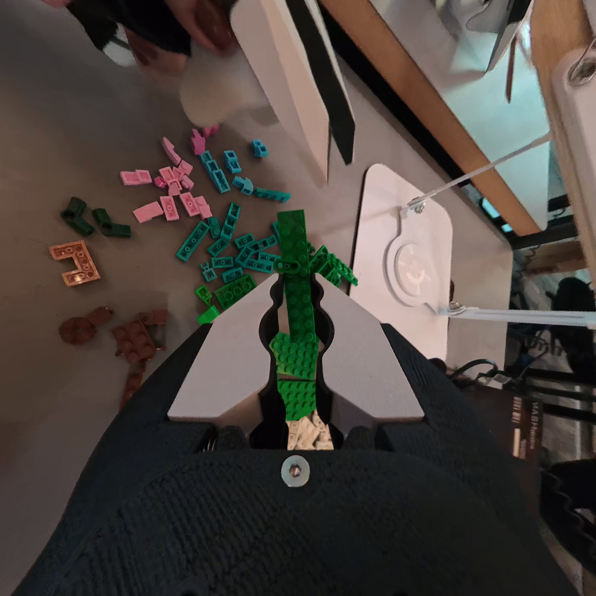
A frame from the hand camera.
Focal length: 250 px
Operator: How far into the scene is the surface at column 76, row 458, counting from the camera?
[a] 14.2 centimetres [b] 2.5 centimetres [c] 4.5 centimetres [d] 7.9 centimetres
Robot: a
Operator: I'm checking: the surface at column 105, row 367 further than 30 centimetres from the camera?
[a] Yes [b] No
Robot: b
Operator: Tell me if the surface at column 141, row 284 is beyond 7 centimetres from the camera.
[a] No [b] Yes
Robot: b
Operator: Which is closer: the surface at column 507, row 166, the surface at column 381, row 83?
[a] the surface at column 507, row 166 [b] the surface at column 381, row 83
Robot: b
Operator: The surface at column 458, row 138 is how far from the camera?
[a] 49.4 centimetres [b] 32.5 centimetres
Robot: b
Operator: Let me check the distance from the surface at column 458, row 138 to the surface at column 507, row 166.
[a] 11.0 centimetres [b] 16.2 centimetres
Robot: a
